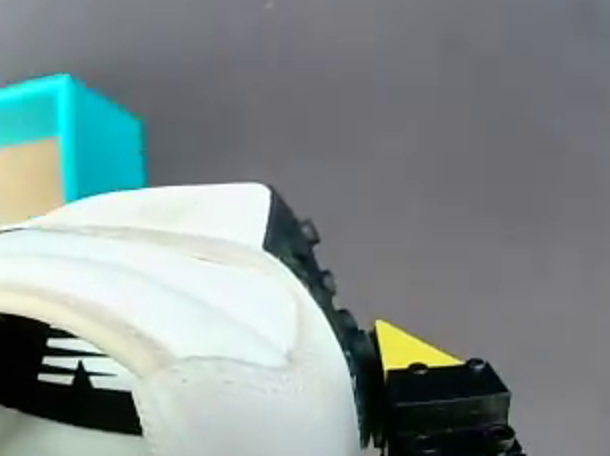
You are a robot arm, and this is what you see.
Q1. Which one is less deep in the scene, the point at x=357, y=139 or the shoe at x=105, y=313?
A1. the shoe at x=105, y=313

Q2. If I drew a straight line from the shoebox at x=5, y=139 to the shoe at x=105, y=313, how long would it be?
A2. about 14.8 inches

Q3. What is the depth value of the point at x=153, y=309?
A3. about 2.9 inches

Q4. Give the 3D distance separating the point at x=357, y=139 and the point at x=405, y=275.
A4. about 5.3 inches

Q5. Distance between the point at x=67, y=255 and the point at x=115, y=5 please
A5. about 15.5 inches

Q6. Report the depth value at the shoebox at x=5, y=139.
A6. about 13.0 inches

